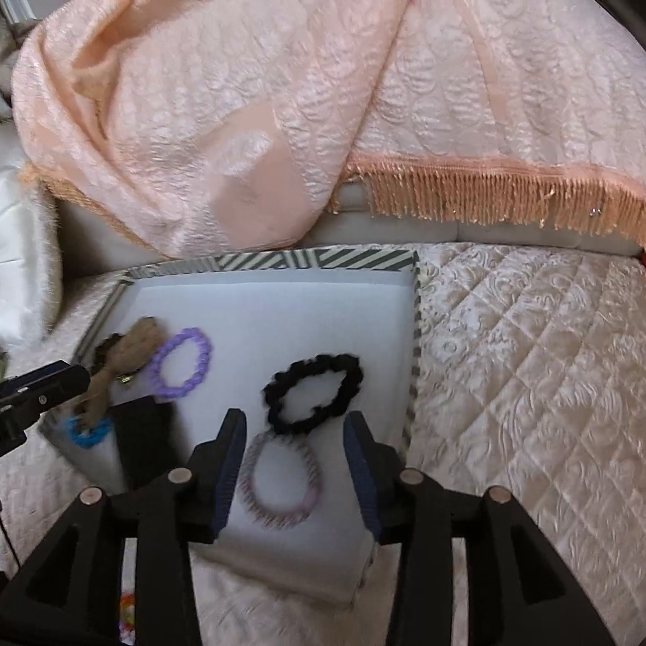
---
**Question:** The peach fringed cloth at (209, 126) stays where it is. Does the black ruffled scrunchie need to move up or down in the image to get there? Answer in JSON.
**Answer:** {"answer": "up"}

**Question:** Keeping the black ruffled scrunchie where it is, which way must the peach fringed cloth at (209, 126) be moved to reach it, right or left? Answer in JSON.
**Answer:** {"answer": "right"}

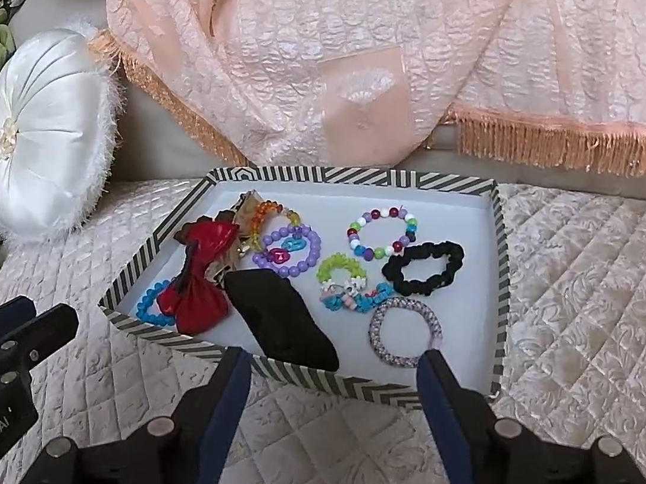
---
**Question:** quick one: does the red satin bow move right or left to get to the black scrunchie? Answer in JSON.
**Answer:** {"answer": "right"}

